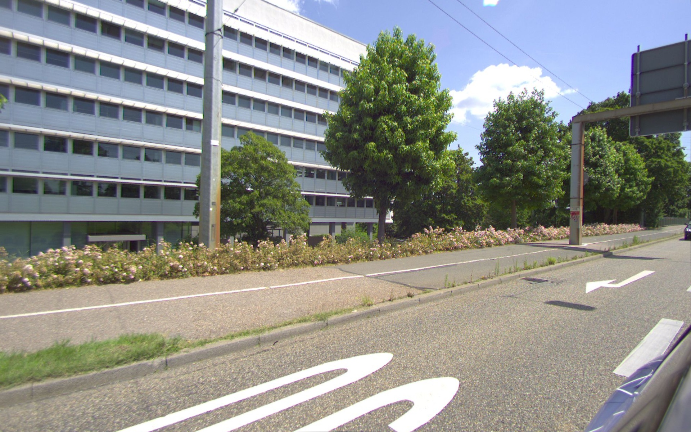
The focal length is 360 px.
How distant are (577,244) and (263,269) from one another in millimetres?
14155

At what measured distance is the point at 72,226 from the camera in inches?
1245

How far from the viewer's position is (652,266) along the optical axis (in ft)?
34.8

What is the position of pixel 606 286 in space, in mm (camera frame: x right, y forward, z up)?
(5690, 7643, -1522)

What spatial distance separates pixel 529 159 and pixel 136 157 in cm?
3265

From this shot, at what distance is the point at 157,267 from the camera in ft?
24.2

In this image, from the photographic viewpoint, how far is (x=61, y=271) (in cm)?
649

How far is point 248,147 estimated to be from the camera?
23.4 meters

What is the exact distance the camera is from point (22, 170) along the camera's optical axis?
2807cm

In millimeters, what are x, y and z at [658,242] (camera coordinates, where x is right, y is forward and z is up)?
(17746, 19965, -1668)

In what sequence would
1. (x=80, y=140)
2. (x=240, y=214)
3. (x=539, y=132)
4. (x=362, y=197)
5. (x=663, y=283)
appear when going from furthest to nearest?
(x=80, y=140), (x=240, y=214), (x=539, y=132), (x=362, y=197), (x=663, y=283)

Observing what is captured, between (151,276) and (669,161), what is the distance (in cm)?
4740

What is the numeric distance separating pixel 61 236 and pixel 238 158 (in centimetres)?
1993

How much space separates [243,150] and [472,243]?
16.2 metres

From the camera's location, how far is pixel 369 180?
1251 cm

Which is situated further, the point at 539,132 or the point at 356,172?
the point at 539,132

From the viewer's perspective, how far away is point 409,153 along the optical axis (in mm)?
11276

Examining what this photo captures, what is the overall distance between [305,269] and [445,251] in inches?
242

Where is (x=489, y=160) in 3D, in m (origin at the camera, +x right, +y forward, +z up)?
(8.14, 19.58, 2.73)

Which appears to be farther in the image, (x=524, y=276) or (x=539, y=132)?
(x=539, y=132)

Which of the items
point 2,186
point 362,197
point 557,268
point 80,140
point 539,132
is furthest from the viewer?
point 80,140

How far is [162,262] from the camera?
7.46 metres

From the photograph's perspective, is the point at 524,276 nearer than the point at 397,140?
Yes
